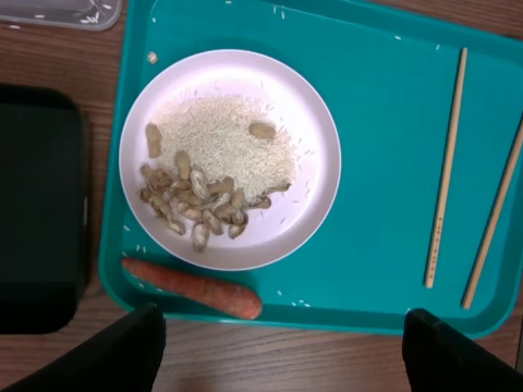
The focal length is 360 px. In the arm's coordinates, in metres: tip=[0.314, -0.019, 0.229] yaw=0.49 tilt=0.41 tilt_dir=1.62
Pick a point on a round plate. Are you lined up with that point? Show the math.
Round plate: pixel (227, 72)
Going straight down, the gripper lands at: (239, 214)
Error right in the picture ≈ -0.009 m
Error up in the picture ≈ 0.121 m
Picture right, in the arm's axes = (cos(yaw), sin(yaw)) = (cos(0.49), sin(0.49)) = (0.882, 0.471)
Picture up, in the arm's axes = (-sin(yaw), cos(yaw)) = (-0.471, 0.882)
Move = error right × picture right + error up × picture up = -0.009 × (0.882, 0.471) + 0.121 × (-0.471, 0.882) = (-0.065, 0.102) m
Target = tip + move = (0.314, -0.019) + (-0.065, 0.102) = (0.249, 0.083) m
Distance to move = √((-0.065)² + 0.102²) = 0.121 m
Lined up (within 0.02 m)? 0.121 ≥ 0.02, so no
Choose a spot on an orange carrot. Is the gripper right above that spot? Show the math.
Orange carrot: pixel (224, 295)
Going straight down, the gripper lands at: (239, 214)
Error right in the picture ≈ -0.013 m
Error up in the picture ≈ -0.069 m
Picture right, in the arm's axes = (cos(yaw), sin(yaw)) = (cos(0.49), sin(0.49)) = (0.882, 0.471)
Picture up, in the arm's axes = (-sin(yaw), cos(yaw)) = (-0.471, 0.882)
Move = error right × picture right + error up × picture up = -0.013 × (0.882, 0.471) + (-0.069) × (-0.471, 0.882) = (0.021, -0.067) m
Target = tip + move = (0.314, -0.019) + (0.021, -0.067) = (0.335, -0.086) m
Distance to move = √(0.021² + (-0.067)²) = 0.070 m
Lined up (within 0.02 m)? 0.070 ≥ 0.02, so no
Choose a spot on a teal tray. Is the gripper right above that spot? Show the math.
Teal tray: pixel (373, 52)
Going straight down, the gripper lands at: (239, 214)
Error right in the picture ≈ 0.126 m
Error up in the picture ≈ 0.149 m
Picture right, in the arm's axes = (cos(yaw), sin(yaw)) = (cos(0.49), sin(0.49)) = (0.882, 0.471)
Picture up, in the arm's axes = (-sin(yaw), cos(yaw)) = (-0.471, 0.882)
Move = error right × picture right + error up × picture up = 0.126 × (0.882, 0.471) + 0.149 × (-0.471, 0.882) = (0.041, 0.191) m
Target = tip + move = (0.314, -0.019) + (0.041, 0.191) = (0.355, 0.172) m
Distance to move = √(0.041² + 0.191²) = 0.195 m
Lined up (within 0.02 m)? 0.195 ≥ 0.02, so no
